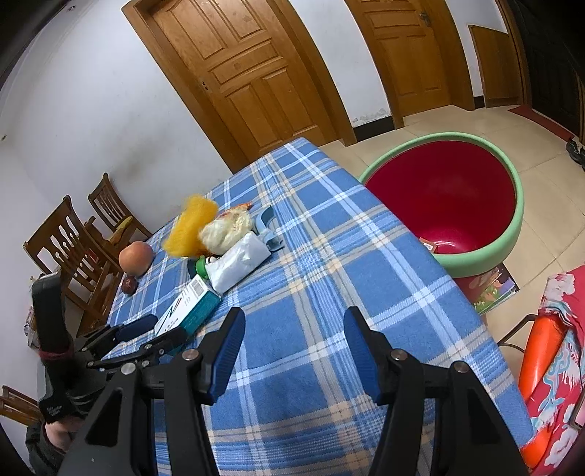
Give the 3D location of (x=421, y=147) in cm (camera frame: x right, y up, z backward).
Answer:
(21.2, 17.7, -29.6)

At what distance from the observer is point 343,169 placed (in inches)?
11.28

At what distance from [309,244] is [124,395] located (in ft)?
0.658

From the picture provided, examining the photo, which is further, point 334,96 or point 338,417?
point 334,96

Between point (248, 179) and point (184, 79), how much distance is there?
4.704 feet

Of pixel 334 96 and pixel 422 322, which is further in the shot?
pixel 334 96

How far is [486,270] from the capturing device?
0.167 m

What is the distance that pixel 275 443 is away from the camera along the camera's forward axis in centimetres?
11.6

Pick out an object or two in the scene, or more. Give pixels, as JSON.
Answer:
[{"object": "orange chair", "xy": [548, 348]}]

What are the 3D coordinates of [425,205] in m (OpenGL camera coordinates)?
(0.257, 0.096, -0.375)

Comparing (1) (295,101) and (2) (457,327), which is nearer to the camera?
(2) (457,327)

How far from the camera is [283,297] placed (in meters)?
0.198

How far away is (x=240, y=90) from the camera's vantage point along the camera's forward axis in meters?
1.366

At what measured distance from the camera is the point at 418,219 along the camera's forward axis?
0.400 metres

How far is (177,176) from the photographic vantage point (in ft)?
5.159

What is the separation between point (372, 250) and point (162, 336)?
0.206 m

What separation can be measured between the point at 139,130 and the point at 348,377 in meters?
1.931

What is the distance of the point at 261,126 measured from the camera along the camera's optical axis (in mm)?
1608
